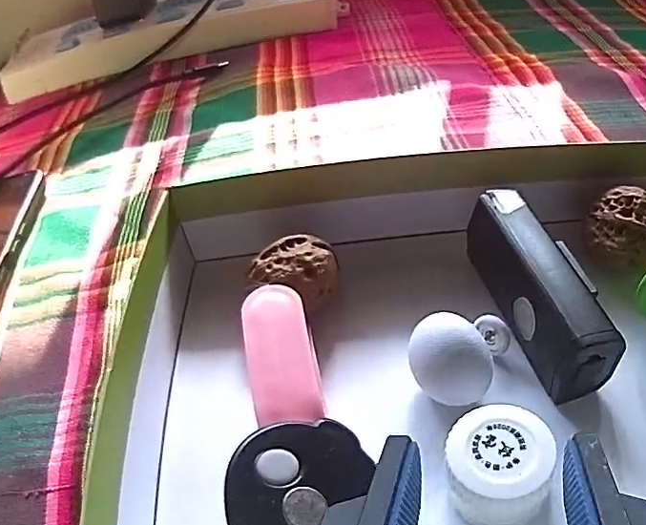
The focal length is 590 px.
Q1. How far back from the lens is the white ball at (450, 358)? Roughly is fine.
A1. 15 centimetres

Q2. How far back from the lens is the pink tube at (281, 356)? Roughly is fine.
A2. 15 centimetres

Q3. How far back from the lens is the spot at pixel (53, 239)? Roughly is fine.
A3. 25 centimetres

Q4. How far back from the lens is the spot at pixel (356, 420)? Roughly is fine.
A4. 16 centimetres

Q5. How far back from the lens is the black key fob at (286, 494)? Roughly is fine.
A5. 12 centimetres

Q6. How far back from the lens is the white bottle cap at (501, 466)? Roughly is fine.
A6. 12 centimetres

